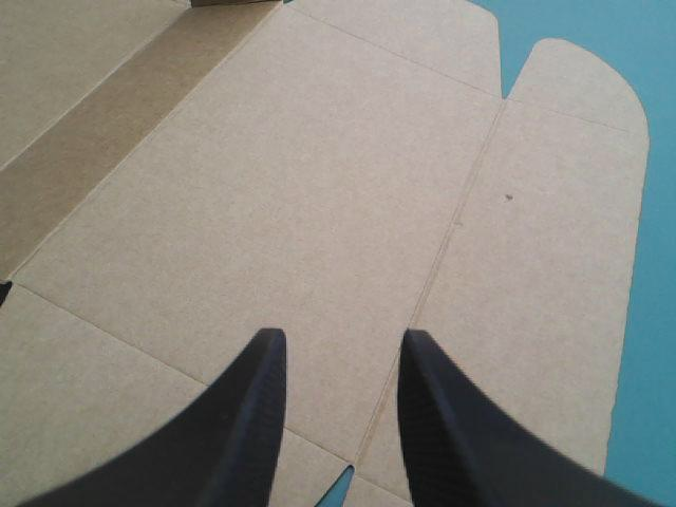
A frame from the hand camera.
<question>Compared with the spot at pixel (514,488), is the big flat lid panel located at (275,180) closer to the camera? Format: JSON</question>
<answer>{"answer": false}</answer>
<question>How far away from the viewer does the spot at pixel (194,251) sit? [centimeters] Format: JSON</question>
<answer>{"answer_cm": 29.0}</answer>
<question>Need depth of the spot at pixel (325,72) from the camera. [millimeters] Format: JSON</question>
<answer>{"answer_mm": 390}</answer>
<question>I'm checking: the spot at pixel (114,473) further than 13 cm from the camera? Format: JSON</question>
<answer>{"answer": false}</answer>
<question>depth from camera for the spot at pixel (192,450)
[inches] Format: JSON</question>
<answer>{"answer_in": 2.8}</answer>
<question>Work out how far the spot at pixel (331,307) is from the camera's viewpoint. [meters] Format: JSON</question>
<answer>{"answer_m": 0.273}</answer>
